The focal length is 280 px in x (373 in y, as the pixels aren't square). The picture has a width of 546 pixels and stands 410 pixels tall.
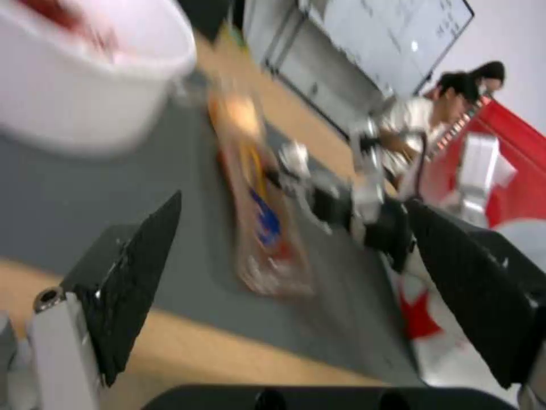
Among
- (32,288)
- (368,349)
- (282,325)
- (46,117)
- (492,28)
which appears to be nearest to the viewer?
(32,288)

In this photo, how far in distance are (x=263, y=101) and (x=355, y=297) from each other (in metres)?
0.396

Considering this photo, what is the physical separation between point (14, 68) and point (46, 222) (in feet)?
0.261

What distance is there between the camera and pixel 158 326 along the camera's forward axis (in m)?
0.211

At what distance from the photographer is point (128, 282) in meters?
0.086

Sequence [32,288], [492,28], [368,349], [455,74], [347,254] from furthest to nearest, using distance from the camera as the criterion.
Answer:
[492,28] → [455,74] → [347,254] → [368,349] → [32,288]

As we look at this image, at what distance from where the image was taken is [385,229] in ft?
0.911

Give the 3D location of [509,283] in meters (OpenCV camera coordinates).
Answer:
(0.061, 0.015, 0.070)

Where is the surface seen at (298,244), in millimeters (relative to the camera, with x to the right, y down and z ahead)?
(33, 39, 371)

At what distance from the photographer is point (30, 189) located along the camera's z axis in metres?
0.203

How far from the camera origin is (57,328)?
6.5 centimetres

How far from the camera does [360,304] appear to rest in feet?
1.338

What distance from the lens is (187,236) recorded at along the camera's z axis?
276 mm

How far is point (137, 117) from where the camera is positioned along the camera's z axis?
0.851ft

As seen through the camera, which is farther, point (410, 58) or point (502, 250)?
point (410, 58)

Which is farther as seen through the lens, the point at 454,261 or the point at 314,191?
the point at 314,191

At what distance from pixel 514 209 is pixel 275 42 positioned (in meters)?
2.775

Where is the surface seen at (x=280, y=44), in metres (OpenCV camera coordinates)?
(0.065, -1.247, 2.834)

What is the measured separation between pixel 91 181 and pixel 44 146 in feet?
0.128

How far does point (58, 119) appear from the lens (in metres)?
0.210

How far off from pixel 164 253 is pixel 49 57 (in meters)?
0.149

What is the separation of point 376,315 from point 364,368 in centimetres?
10.3

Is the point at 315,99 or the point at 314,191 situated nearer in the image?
the point at 314,191
